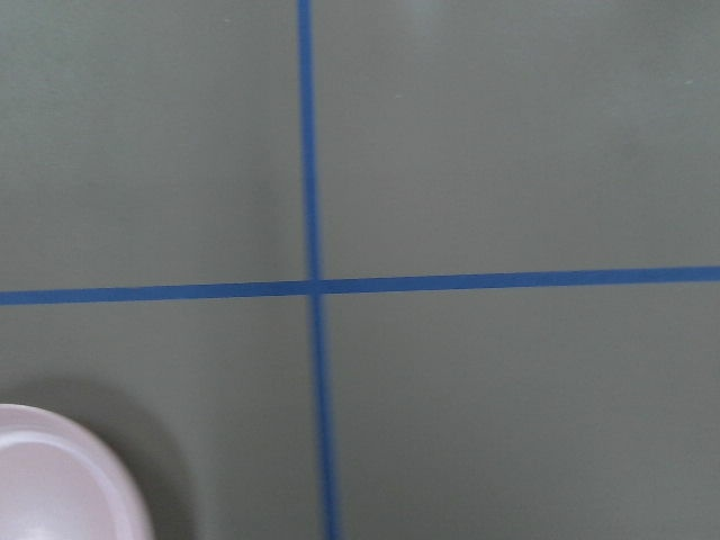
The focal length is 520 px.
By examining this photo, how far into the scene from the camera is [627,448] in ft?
1.113

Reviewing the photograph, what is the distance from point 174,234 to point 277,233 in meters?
0.076

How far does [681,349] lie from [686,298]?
0.034 m

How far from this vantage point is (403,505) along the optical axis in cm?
34.8

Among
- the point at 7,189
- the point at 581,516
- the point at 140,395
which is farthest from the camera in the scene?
the point at 7,189

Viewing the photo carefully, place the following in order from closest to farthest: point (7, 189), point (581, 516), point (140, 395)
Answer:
point (581, 516), point (140, 395), point (7, 189)

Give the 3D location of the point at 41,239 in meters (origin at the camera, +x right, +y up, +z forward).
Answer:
(-0.238, 0.025, 0.389)

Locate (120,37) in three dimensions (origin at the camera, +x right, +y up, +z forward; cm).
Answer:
(-18.4, 18.0, 40.0)

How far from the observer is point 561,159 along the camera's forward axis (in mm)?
362

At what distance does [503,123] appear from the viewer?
36.8 centimetres

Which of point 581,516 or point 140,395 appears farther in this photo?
point 140,395

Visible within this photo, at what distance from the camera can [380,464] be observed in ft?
1.154

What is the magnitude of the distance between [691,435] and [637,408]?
1.46 inches

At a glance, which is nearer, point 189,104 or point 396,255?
point 396,255

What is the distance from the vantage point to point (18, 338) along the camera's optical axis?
38.3 cm

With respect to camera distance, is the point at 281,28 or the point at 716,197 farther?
the point at 281,28

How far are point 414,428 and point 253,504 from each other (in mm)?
122

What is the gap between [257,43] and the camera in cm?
38.9

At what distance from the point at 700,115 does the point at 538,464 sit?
0.261 m

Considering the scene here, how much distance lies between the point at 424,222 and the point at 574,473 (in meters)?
0.193

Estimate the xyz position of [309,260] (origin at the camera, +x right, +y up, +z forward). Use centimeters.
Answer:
(-3.6, 0.8, 37.0)

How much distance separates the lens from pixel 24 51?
1.331 ft

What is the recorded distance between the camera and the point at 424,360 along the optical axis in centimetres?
35.6
